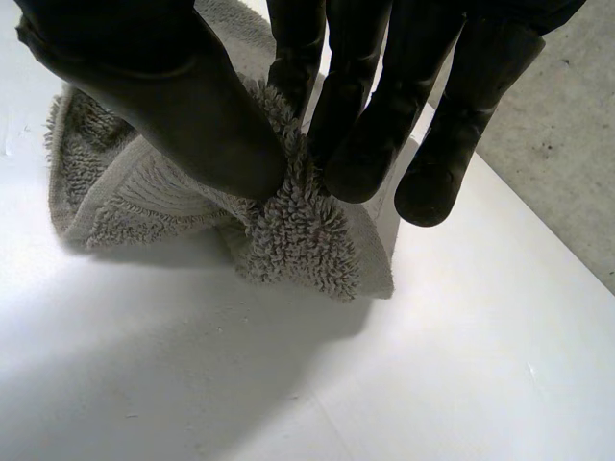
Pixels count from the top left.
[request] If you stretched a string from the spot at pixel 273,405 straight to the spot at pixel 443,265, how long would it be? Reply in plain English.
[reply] The real-world distance between the spot at pixel 273,405 and the spot at pixel 443,265 is approximately 19.7 centimeters.
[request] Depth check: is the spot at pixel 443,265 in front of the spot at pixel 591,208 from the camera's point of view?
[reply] Yes.
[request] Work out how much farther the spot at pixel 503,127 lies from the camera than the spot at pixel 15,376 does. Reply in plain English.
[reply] Behind the spot at pixel 15,376, at a greater camera distance, sits the spot at pixel 503,127, by 47.8 centimeters.
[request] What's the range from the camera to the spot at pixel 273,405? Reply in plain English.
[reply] The distance from the camera to the spot at pixel 273,405 is 15.1 centimeters.
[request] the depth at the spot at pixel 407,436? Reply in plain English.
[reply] In camera coordinates, the spot at pixel 407,436 has a depth of 17.7 centimeters.
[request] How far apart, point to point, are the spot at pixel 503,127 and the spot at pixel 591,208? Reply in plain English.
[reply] The vector from the spot at pixel 503,127 to the spot at pixel 591,208 has a length of 17.3 centimeters.
